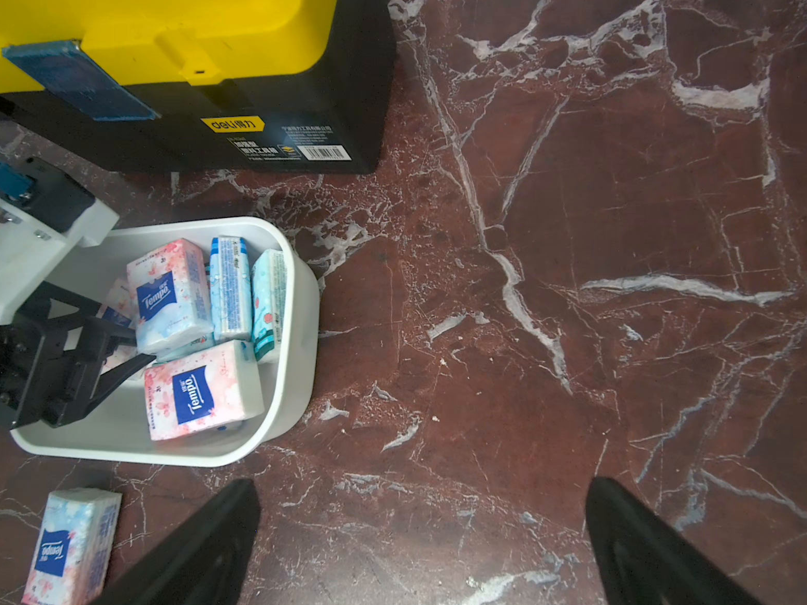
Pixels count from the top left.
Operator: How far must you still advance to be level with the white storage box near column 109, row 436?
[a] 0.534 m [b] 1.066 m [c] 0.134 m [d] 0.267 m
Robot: c
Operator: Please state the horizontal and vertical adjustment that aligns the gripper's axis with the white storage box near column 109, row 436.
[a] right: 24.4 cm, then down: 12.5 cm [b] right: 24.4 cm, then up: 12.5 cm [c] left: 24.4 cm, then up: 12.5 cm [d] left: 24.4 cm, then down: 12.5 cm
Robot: d
